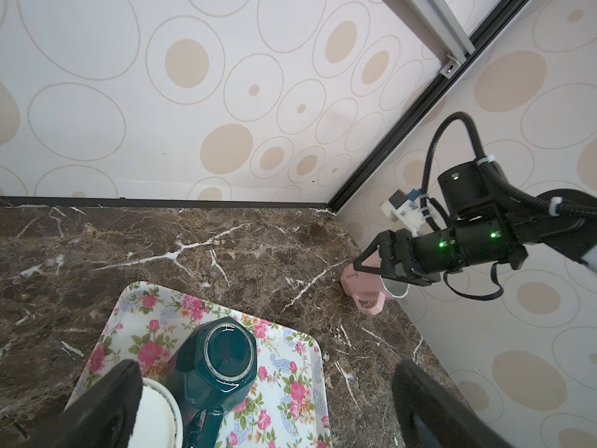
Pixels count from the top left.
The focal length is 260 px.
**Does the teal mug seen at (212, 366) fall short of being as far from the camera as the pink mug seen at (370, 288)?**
yes

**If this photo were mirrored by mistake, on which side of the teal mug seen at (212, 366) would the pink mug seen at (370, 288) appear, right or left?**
left

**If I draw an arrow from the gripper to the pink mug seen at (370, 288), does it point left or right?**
right

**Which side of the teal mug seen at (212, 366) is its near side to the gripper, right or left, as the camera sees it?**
right

